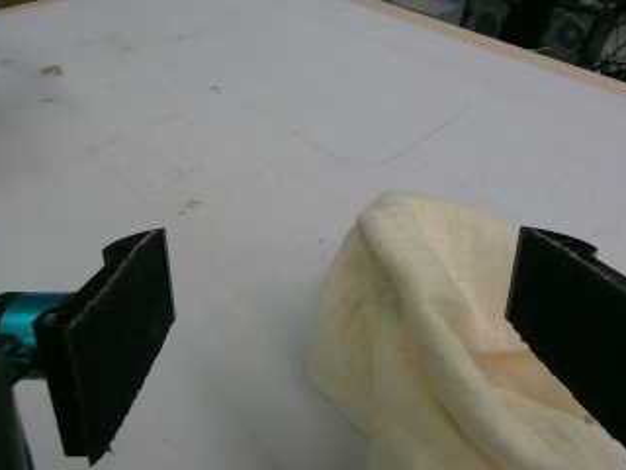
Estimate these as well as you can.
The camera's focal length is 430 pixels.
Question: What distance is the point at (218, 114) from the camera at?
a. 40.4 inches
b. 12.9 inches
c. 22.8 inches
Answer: b

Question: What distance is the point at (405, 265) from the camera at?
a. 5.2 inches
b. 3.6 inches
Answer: a

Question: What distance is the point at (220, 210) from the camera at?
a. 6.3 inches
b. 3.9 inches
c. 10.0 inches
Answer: c

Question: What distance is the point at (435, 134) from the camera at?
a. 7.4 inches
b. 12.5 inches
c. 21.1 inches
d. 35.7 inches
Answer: b

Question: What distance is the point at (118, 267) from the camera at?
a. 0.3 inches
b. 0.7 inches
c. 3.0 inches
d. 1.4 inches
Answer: c

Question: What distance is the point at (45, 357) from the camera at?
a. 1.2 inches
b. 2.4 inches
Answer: b

